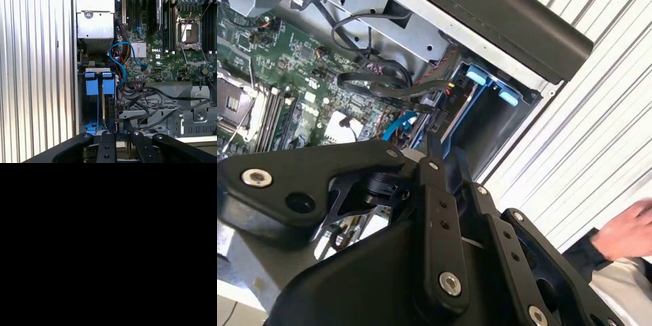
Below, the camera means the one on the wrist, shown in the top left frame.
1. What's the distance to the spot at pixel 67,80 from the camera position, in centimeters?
38.8 centimeters
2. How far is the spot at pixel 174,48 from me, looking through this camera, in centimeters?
38.3 centimeters
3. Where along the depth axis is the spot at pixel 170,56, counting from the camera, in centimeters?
39.6 centimeters
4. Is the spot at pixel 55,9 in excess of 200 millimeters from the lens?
Yep
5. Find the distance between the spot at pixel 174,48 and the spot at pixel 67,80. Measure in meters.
0.320 meters
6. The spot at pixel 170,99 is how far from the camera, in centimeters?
38.5 centimeters
